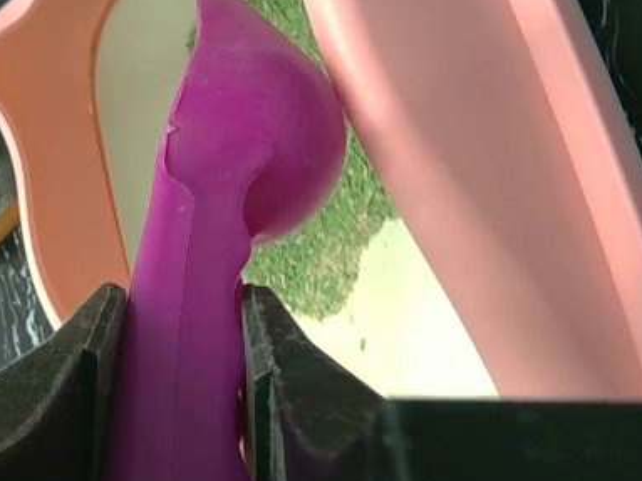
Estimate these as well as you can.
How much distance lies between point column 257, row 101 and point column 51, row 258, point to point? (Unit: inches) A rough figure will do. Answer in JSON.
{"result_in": 9}
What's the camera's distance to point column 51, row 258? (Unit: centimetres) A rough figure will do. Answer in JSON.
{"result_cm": 36}
